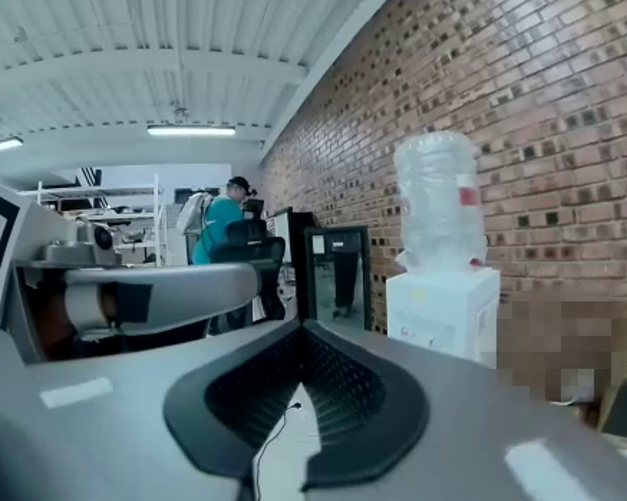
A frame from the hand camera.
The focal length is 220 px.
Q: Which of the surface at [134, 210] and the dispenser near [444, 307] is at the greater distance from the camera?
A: The surface at [134, 210]
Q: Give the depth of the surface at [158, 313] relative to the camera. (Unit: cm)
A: 10.0 cm
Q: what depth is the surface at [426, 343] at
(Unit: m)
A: 0.610 m
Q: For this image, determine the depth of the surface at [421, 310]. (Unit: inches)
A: 24.3 in
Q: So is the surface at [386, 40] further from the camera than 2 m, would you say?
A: Nope
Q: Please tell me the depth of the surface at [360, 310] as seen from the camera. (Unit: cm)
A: 127.3 cm
